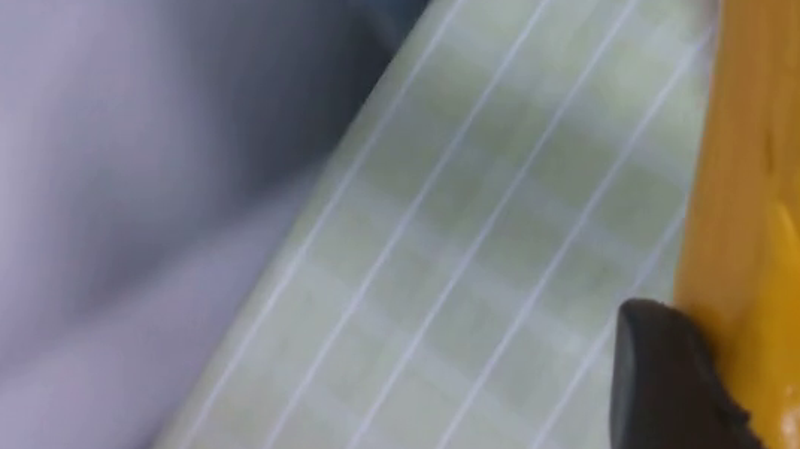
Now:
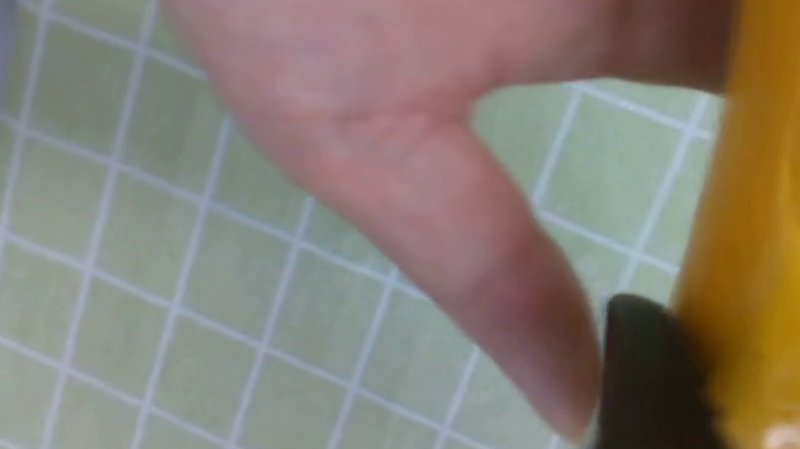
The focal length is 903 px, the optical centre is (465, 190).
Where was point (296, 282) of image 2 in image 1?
[518, 342]
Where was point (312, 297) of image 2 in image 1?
[529, 357]
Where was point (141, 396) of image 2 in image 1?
[361, 416]
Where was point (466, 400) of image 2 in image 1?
out of view
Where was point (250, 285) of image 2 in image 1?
[480, 339]
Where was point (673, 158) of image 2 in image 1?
out of view
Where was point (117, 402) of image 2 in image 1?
[339, 418]
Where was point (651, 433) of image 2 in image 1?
on the gripper
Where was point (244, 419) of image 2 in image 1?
out of view
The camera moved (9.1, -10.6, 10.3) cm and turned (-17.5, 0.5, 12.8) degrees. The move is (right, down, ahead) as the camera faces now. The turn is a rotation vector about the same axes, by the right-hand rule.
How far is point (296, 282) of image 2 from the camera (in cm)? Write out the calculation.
Same point in image 1: (518, 342)
Lens distortion: small
Without the rotation = (518, 342) rotated by (17.5, -0.5, -12.8) degrees = (511, 52)
Disparity in y = 52 - 282 = -230 px
Pixels from centre = 52 - 190 = -138 px
Depth = (focal length * move down - pixels from centre * move ahead) / disparity = (903 * (-10.6) - (-138) * 10.3) / (-230) = (-9571.8 - (-1421.4)) / (-230) = -8150.4 / (-230) = 35.4 cm
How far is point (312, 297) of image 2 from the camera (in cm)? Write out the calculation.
Same point in image 1: (529, 357)
Lens distortion: small
Without the rotation = (529, 357) rotated by (17.5, -0.5, -12.8) degrees = (525, 64)
Disparity in y = 64 - 297 = -233 px
Pixels from centre = 64 - 190 = -126 px
Depth = (focal length * move down - pixels from centre * move ahead) / disparity = (903 * (-10.6) - (-126) * 10.3) / (-233) = (-9571.8 - (-1297.8)) / (-233) = -8274 / (-233) = 35.5 cm
